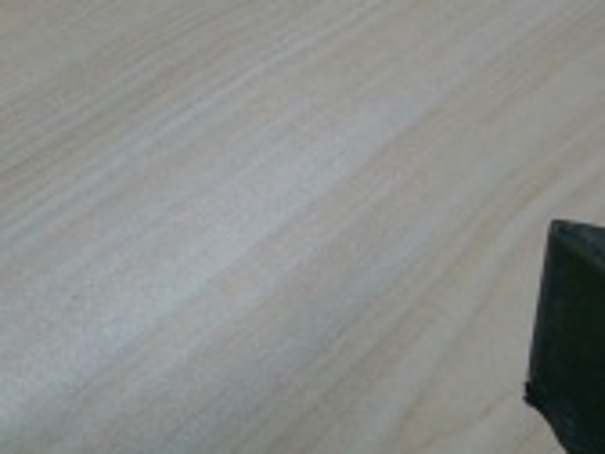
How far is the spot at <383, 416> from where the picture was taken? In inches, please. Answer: About 5.6 inches.
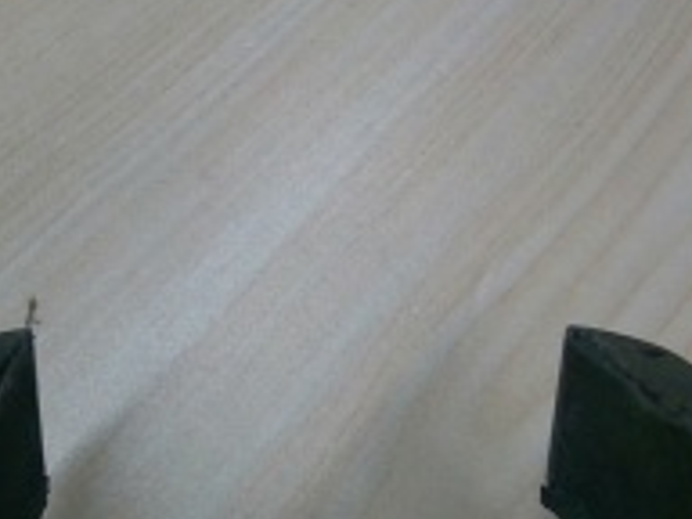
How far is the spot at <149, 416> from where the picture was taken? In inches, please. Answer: About 4.6 inches.
